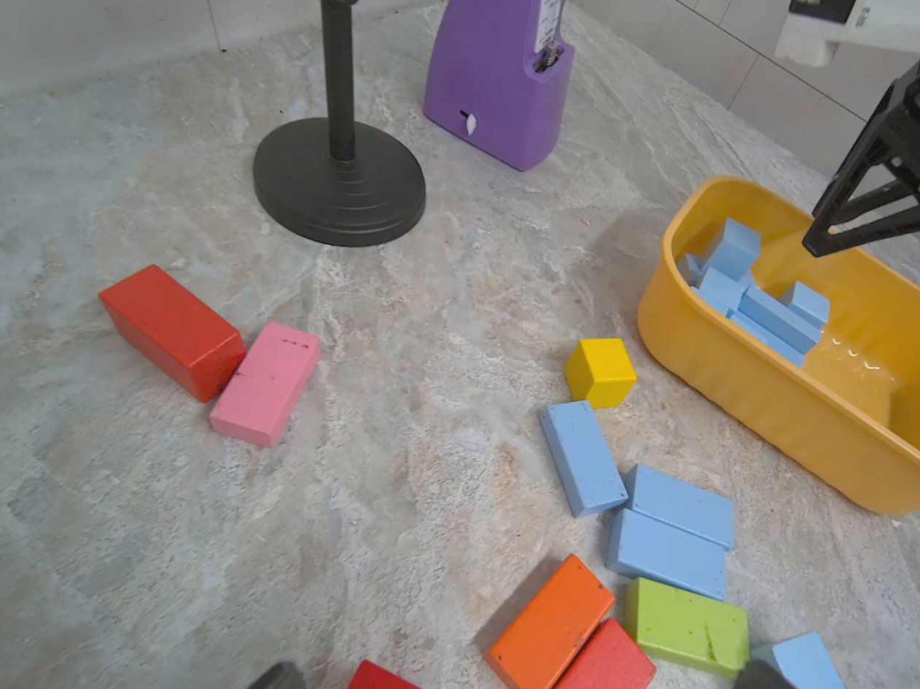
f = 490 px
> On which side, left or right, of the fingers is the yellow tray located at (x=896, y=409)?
Right.
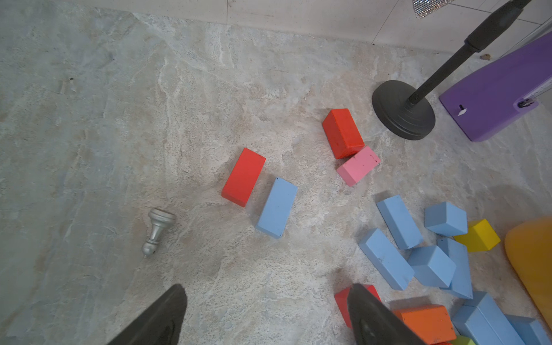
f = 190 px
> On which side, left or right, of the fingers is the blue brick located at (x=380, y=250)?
Right.
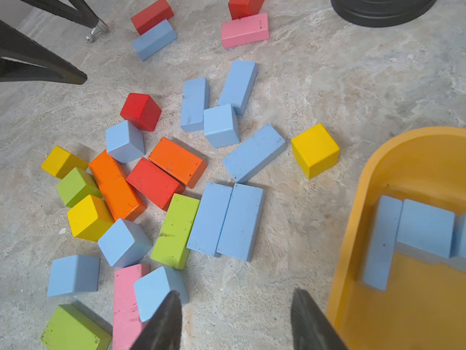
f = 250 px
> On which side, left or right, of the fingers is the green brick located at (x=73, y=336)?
Left.
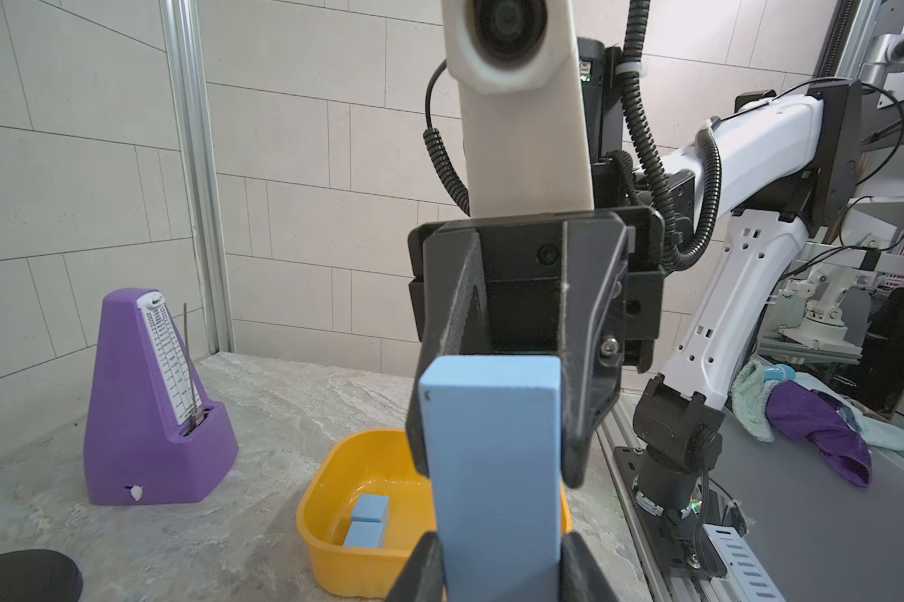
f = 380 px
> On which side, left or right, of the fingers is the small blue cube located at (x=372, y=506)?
Left.
